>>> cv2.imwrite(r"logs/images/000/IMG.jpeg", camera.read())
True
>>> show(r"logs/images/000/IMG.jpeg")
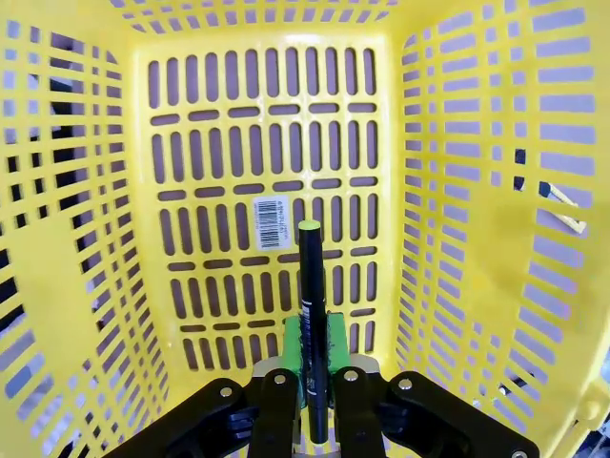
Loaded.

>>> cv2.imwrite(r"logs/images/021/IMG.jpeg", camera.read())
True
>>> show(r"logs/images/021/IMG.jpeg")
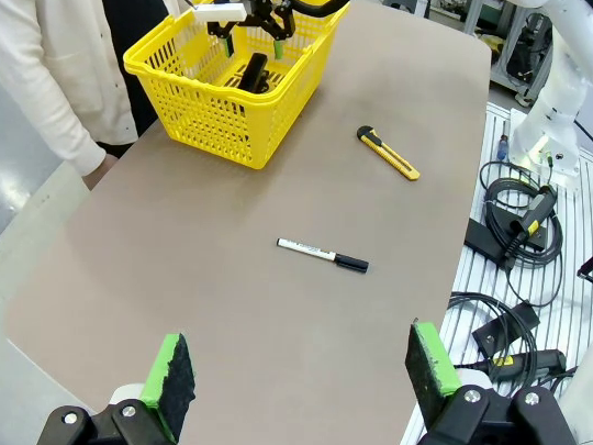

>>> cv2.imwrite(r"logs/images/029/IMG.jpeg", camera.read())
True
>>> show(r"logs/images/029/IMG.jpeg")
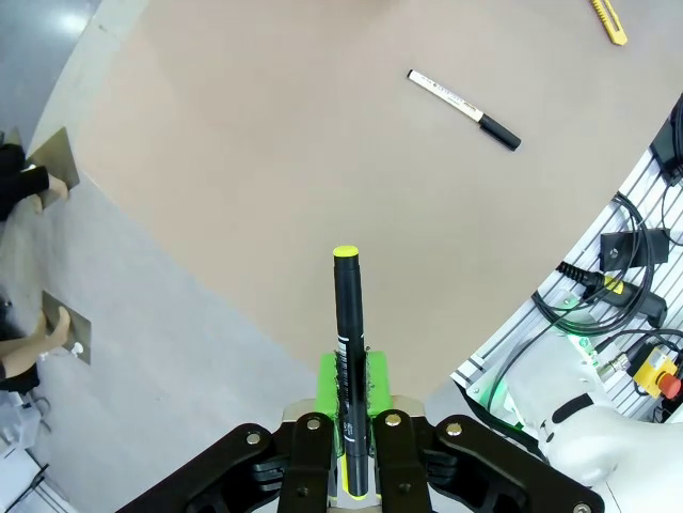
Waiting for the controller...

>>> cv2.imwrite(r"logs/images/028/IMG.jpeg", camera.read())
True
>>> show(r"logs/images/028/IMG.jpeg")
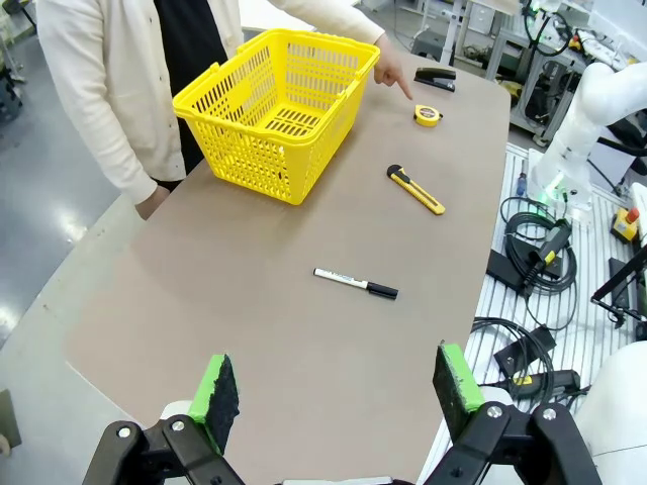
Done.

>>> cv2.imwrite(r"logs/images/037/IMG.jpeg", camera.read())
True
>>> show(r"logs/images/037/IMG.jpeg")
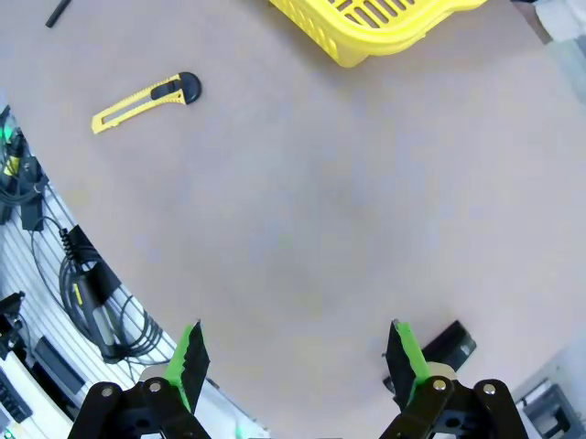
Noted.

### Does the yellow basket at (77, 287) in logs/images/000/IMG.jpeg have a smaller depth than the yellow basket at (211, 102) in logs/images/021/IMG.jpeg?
yes

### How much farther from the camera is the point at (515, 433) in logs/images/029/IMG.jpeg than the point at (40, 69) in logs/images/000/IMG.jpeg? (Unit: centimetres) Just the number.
43.2

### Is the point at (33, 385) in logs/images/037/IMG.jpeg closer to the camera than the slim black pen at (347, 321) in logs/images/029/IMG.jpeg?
no

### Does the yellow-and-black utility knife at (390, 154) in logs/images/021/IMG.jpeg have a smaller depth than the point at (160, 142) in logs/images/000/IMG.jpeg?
no

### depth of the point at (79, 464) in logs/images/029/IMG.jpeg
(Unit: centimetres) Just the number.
195.8

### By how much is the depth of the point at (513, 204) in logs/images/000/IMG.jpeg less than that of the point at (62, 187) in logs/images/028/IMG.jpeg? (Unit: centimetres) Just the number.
175.2

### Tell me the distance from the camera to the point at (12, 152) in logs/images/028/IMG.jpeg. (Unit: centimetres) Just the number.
208.6

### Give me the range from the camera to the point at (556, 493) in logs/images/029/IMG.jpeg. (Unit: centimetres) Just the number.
6.7

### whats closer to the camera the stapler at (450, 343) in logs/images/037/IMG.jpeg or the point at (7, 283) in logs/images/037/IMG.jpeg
stapler at (450, 343) in logs/images/037/IMG.jpeg

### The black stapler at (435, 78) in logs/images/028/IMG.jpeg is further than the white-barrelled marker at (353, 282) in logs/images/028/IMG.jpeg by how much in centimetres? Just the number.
35.3

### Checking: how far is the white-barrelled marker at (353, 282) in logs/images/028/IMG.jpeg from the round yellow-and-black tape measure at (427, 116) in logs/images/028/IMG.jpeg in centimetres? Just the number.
48.3

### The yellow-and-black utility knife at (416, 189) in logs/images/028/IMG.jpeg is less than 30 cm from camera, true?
no

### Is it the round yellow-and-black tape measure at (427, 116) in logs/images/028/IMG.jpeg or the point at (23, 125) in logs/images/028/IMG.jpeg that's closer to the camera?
round yellow-and-black tape measure at (427, 116) in logs/images/028/IMG.jpeg

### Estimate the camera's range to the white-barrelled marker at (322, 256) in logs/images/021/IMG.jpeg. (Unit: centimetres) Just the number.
57.5

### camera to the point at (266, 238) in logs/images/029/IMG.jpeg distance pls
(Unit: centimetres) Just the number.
43.7

